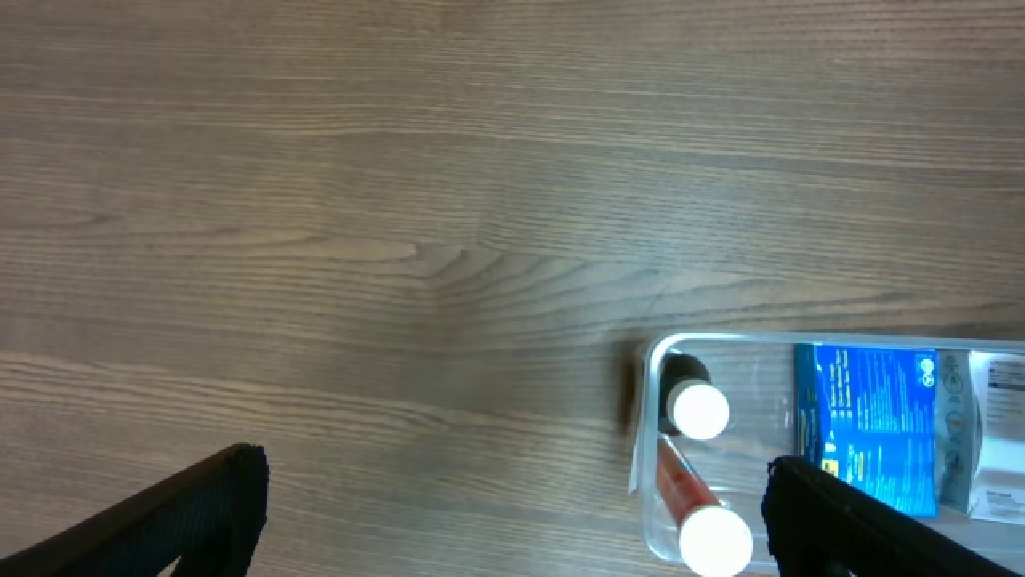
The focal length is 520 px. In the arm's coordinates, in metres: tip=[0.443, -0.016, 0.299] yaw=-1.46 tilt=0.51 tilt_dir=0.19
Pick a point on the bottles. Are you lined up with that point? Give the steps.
Bottles: pixel (699, 411)
Spot straight below the gripper: (529, 357)
Error right in the picture ≈ 0.092 m
Error up in the picture ≈ -0.019 m
Picture right, in the arm's axes = (cos(yaw), sin(yaw)) = (cos(-1.46), sin(-1.46)) = (0.111, -0.994)
Picture up, in the arm's axes = (-sin(yaw), cos(yaw)) = (0.994, 0.111)
Move = error right * picture right + error up * picture up = 0.092 * (0.111, -0.994) + (-0.019) * (0.994, 0.111) = (-0.009, -0.094) m
New position = tip + move = (0.443, -0.016) + (-0.009, -0.094) = (0.434, -0.110) m
Length of the move = sqrt((-0.009)^2 + (-0.094)^2) = 0.094 m
Lined up (within 0.02 m)? 0.094 >= 0.02, so no
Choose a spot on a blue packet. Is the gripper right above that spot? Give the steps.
Blue packet: pixel (873, 425)
Spot straight below the gripper: (529, 357)
Error right in the picture ≈ 0.232 m
Error up in the picture ≈ -0.040 m
Picture right, in the arm's axes = (cos(yaw), sin(yaw)) = (cos(-1.46), sin(-1.46)) = (0.111, -0.994)
Picture up, in the arm's axes = (-sin(yaw), cos(yaw)) = (0.994, 0.111)
Move = error right * picture right + error up * picture up = 0.232 * (0.111, -0.994) + (-0.040) * (0.994, 0.111) = (-0.014, -0.235) m
New position = tip + move = (0.443, -0.016) + (-0.014, -0.235) = (0.429, -0.251) m
Length of the move = sqrt((-0.014)^2 + (-0.235)^2) = 0.235 m
Lined up (within 0.02 m)? 0.235 >= 0.02, so no
